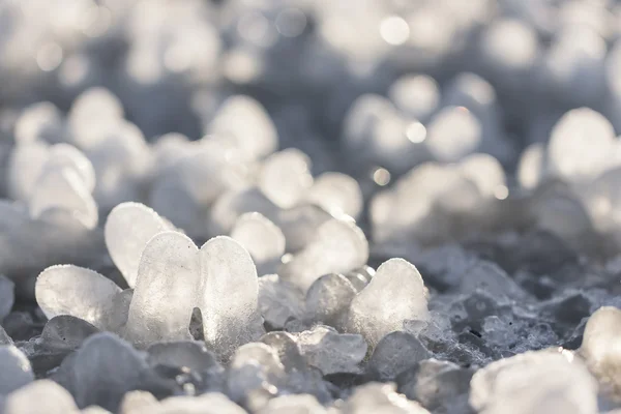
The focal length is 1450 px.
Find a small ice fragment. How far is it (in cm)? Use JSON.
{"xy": [228, 295], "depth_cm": 37.0}
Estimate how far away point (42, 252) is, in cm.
45.1
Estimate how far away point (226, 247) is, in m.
0.365
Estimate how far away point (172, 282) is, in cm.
36.3
